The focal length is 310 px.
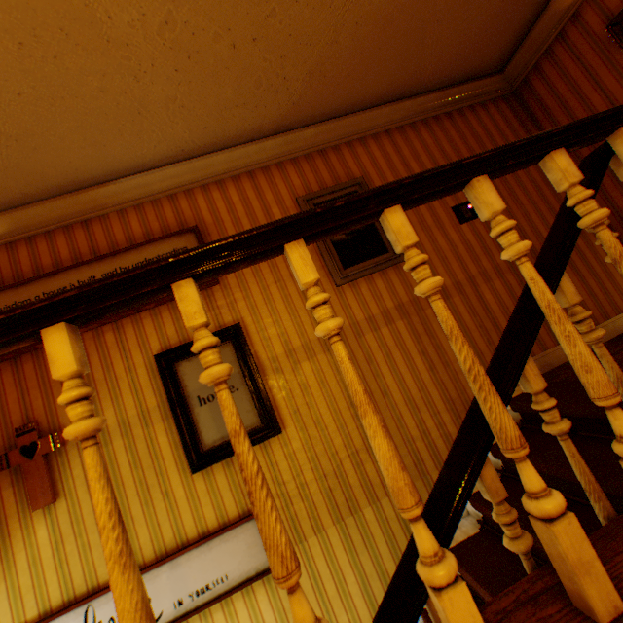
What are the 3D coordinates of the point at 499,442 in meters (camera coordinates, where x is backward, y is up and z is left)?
(-0.87, -0.36, -0.52)

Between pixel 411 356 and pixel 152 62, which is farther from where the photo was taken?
pixel 411 356

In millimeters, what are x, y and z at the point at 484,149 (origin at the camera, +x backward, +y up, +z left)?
(-3547, 1845, -1967)

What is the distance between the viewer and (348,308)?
2.93m

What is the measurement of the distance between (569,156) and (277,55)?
10.9 feet

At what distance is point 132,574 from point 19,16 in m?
2.69

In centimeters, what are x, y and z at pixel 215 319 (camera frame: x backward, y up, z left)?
(-279, -7, 86)

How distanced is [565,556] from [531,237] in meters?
3.36

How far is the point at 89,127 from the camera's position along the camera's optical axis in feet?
7.80

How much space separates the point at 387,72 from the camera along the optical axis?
305 cm

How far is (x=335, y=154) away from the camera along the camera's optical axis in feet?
11.0

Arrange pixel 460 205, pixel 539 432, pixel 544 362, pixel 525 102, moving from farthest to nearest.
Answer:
pixel 525 102, pixel 460 205, pixel 544 362, pixel 539 432

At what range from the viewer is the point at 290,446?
2580 millimetres

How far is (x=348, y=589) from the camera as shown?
236 centimetres

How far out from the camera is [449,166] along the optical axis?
1.01 meters

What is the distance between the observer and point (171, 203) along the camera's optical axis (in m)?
3.03

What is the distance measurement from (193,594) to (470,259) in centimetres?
369

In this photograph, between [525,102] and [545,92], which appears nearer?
[545,92]

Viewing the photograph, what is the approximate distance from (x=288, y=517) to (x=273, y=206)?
9.05 ft

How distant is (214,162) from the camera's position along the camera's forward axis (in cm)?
309

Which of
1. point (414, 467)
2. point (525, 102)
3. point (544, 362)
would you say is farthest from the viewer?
point (525, 102)

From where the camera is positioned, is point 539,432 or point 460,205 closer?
point 539,432

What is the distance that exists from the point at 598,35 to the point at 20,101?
15.8 feet
